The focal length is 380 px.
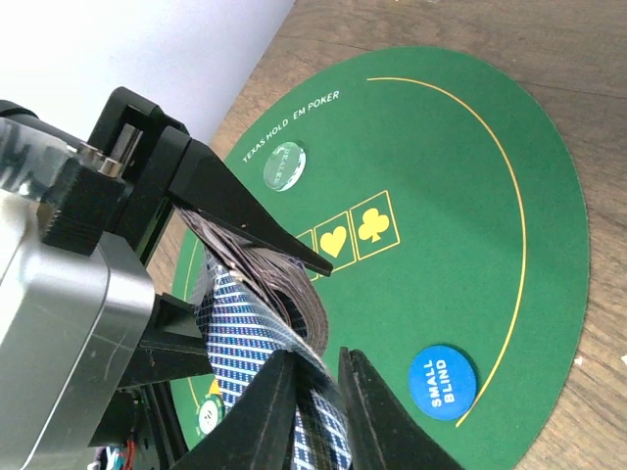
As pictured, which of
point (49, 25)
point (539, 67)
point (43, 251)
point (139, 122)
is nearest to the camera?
point (43, 251)

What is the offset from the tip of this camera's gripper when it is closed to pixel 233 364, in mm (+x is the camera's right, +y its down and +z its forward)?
(-27, 8, 28)

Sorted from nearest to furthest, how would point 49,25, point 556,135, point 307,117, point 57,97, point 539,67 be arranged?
point 556,135, point 539,67, point 307,117, point 49,25, point 57,97

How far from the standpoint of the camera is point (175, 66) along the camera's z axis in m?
0.602

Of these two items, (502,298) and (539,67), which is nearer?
(502,298)

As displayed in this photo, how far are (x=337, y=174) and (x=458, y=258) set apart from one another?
6.39 inches

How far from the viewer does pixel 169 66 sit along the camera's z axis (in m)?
0.598

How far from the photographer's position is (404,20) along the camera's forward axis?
413mm

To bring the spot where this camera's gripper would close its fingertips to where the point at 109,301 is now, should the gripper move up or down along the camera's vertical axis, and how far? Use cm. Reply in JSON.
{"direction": "up", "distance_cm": 2.2}

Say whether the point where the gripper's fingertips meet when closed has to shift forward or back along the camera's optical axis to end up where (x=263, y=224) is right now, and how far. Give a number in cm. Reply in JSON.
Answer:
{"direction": "forward", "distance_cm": 4.9}

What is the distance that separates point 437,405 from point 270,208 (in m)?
0.281

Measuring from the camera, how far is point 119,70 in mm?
566

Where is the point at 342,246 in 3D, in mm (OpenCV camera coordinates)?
(29, 11, 366)

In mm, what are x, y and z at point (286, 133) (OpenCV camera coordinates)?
(-32, -128, 483)

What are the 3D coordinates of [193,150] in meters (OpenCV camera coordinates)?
(-0.039, -0.028, 0.126)

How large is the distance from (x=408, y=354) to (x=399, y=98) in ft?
0.801

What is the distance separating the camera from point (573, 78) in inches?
10.88

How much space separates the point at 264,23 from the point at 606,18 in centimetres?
51.0

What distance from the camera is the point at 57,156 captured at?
0.228ft

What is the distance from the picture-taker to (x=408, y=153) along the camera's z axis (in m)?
0.350

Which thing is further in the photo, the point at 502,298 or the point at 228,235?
the point at 502,298

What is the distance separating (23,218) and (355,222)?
310mm

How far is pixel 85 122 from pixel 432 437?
24.20 inches

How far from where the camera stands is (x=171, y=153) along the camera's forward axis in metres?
0.123

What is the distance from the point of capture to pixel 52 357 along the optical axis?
0.220 ft

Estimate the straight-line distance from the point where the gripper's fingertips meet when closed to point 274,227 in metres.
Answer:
0.066
